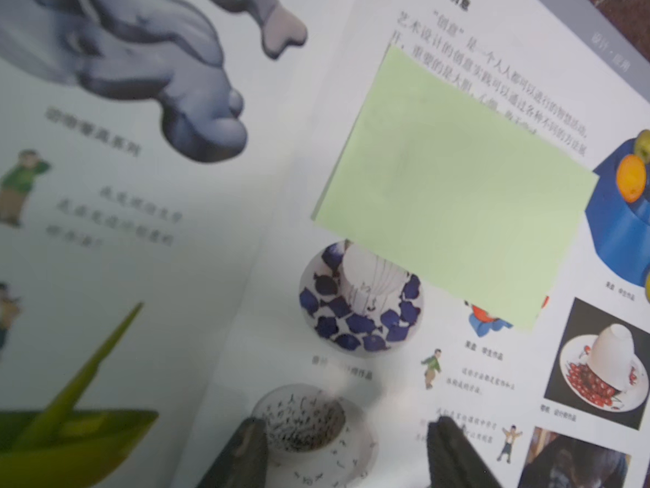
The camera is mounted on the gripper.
Getting the TCP in line with the sticky note at (x=453, y=184) takes 0.033 m to the right and 0.047 m up.
The forward distance from the fingertips along the tool axis to the sticky note at (x=453, y=184) is 0.043 m.
